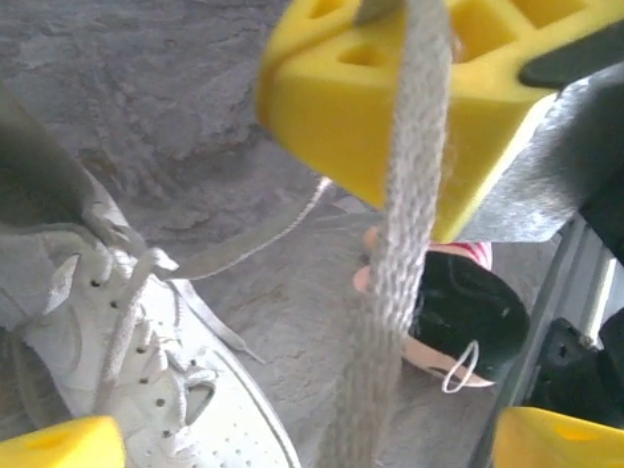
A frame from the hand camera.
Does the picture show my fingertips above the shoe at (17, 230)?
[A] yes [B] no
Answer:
B
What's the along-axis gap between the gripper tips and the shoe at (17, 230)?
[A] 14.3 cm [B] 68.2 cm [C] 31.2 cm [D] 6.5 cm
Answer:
A
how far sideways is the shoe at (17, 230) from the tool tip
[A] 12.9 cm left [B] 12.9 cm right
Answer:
A
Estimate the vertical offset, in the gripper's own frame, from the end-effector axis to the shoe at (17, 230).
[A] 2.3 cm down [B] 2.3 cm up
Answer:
A
